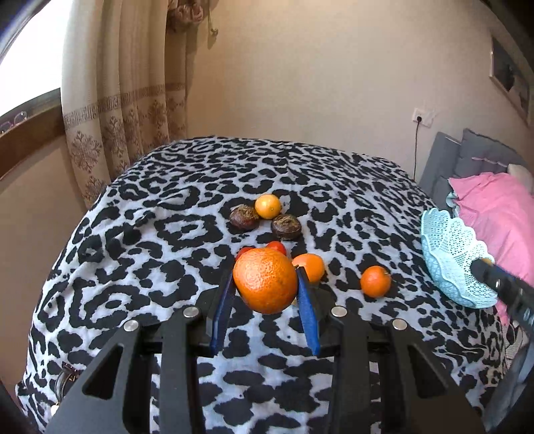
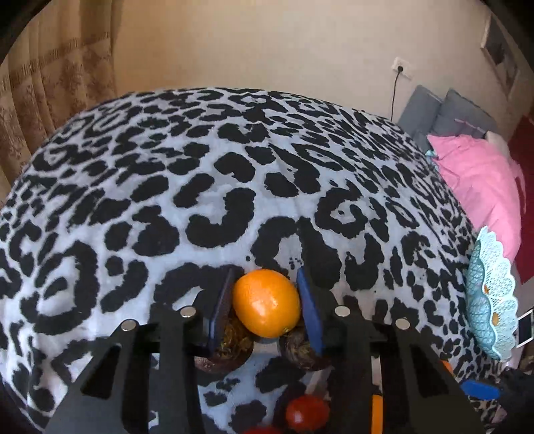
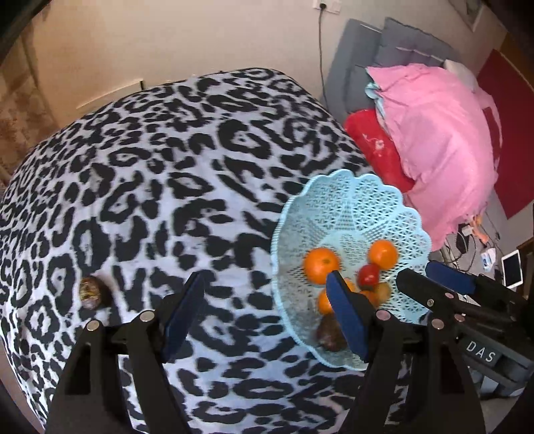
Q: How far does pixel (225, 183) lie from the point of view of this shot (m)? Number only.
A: 0.246
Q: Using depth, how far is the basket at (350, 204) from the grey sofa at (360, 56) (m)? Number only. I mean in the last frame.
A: 1.180
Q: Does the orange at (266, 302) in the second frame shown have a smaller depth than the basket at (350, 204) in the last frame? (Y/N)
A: Y
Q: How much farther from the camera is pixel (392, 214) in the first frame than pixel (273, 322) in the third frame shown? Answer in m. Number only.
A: 0.154
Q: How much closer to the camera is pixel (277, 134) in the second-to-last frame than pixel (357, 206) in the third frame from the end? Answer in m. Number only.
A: 0.120
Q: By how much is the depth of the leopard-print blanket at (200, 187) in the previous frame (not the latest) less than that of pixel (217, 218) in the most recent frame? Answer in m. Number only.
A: 0.067
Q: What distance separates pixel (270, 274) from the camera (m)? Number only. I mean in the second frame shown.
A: 0.110
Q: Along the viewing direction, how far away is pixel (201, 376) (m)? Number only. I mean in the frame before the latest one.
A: 0.093
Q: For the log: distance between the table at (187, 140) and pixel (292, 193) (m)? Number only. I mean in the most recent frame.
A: 0.166
